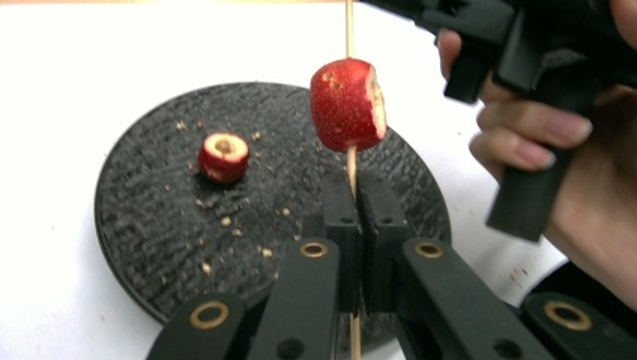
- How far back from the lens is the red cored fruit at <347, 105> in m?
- I'd say 0.086 m.
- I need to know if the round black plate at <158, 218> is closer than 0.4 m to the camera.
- Yes.
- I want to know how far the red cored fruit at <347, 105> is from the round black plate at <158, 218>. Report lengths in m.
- Approximately 0.130 m.
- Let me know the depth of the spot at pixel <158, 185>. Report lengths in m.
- Maybe 0.184 m.
